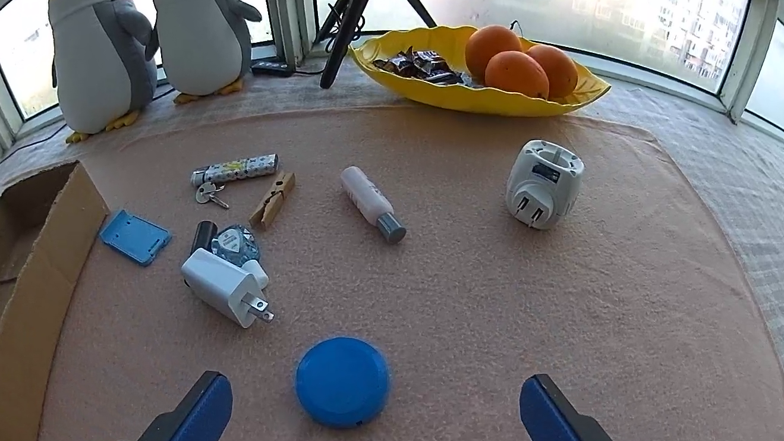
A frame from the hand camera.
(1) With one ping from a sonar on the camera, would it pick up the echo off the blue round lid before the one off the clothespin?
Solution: yes
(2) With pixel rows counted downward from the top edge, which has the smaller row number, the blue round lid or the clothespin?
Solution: the clothespin
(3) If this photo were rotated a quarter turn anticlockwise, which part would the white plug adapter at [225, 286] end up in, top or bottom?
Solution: bottom
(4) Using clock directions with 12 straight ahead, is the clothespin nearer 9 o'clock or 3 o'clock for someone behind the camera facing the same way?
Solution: 9 o'clock
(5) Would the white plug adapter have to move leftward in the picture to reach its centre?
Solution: no
